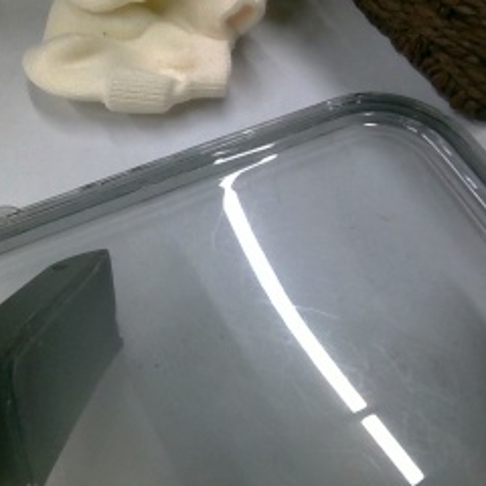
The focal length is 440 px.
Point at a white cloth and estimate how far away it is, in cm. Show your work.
Pixel: (132, 55)
Opposite edges: (25, 56), (229, 56)
Size in the image = 229 - 25 = 204 px
True size: about 6.7 cm
Depth = focal length * true size / size in the image = 440 * 6.7 / 204 = 14.5 cm
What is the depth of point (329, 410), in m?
0.10
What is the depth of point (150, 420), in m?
0.10
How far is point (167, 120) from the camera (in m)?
0.14
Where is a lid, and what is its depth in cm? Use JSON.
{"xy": [314, 241], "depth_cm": 11.8}
